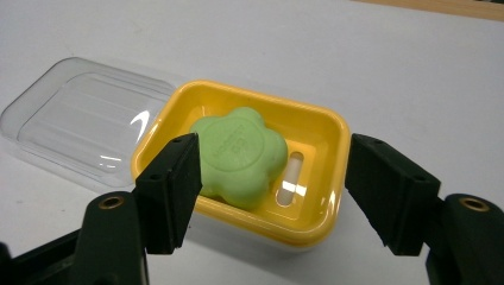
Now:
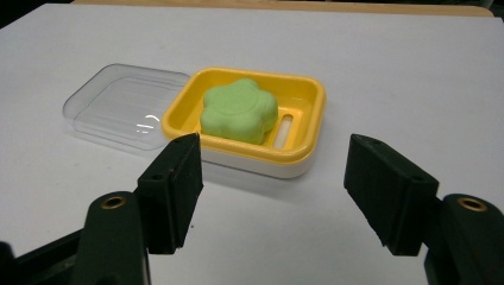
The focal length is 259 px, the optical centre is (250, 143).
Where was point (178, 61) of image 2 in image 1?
[158, 54]
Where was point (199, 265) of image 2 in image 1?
out of view
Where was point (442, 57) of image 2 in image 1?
[483, 79]
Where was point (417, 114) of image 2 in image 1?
[453, 160]
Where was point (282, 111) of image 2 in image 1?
[290, 147]
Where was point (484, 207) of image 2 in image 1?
on the gripper
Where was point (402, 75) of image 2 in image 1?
[435, 101]
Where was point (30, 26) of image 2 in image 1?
out of view
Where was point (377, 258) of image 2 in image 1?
out of view
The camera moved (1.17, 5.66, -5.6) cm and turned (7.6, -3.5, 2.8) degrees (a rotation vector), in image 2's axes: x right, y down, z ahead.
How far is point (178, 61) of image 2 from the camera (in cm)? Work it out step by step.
Match in image 1: (158, 54)
Lens distortion: small
Without the rotation = (158, 54) rotated by (-7.6, 3.5, -2.8) degrees = (175, 96)
Parallax in y = 96 - 61 = 35 px
Pixels from centre = 96 - 143 = -47 px
Depth = (focal length * move down - pixels from centre * move ahead) / parallax = (259 * 5.66 - (-47) * (-5.6)) / 35 = (1465.94 - 263.2) / 35 = 1202.74 / 35 = 34.4 cm
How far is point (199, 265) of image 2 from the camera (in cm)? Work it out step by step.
Match in image 1: out of view, so can't triangulate
Depth: about 17.6 cm
